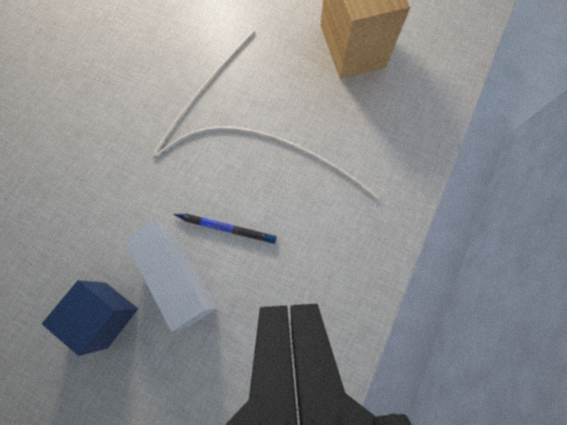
depth to the pen at (228, 227): 348 millimeters.
the cube at (89, 317) camera depth: 291 millimeters.
closer to viewer the point at (133, 298) vs the point at (525, 46): The point at (133, 298).
